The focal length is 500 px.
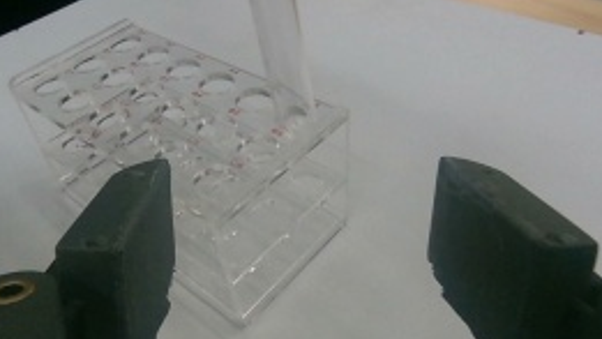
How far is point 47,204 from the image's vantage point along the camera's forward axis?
0.929ft

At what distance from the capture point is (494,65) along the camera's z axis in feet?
1.188

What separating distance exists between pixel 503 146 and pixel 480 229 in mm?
232

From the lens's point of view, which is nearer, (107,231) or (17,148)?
(107,231)

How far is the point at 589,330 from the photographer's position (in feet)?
0.240

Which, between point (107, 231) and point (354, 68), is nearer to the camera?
point (107, 231)

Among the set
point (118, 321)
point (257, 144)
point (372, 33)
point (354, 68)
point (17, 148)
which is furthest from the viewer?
point (372, 33)

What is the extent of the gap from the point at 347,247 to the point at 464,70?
0.586 feet

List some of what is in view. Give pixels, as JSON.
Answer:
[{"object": "tube", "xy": [273, 3]}, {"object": "clear acrylic rack", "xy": [183, 144]}]

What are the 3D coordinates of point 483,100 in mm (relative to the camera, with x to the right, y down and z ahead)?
(117, -44, 335)

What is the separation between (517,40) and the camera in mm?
385

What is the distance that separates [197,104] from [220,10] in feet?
0.822

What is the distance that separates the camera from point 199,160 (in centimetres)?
20.1

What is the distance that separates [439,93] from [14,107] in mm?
302

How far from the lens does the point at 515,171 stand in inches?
11.24

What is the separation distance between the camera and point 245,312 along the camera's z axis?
0.217 meters

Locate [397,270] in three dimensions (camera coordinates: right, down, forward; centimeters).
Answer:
(4.6, 4.8, 23.9)

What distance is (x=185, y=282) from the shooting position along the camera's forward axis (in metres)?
0.237
